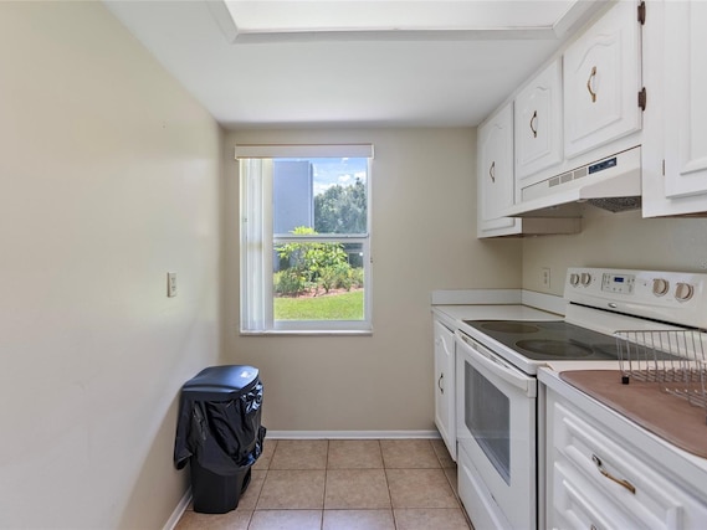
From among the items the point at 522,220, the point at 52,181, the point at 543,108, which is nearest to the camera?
the point at 52,181

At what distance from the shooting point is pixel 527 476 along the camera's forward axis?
118 centimetres

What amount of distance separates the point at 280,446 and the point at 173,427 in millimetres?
932

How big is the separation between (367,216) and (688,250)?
1.73m

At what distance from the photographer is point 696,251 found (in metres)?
1.24

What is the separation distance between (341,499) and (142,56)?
231 centimetres

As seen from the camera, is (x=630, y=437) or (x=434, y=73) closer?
(x=630, y=437)

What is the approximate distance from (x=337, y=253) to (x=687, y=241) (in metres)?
1.88

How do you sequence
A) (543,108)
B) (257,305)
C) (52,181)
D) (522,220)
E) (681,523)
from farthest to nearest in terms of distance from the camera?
(257,305) > (522,220) > (543,108) > (52,181) > (681,523)

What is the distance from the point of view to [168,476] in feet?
5.39

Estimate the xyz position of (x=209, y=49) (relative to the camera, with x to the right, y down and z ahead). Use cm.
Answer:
(-61, -92, 147)

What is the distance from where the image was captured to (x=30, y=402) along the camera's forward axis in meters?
0.89

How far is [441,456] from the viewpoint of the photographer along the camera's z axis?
7.46 feet

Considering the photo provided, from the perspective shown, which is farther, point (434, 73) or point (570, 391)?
point (434, 73)

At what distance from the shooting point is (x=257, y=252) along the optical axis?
249cm

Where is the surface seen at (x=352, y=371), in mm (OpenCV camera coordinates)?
(-10, 767, 2498)

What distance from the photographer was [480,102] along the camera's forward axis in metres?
2.06

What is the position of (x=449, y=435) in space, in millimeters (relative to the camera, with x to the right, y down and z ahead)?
(567, 1010, 2074)

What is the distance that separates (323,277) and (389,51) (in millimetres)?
1545

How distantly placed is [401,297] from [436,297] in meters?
0.25

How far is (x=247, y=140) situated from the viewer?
2451 mm

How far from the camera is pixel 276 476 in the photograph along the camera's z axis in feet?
6.81
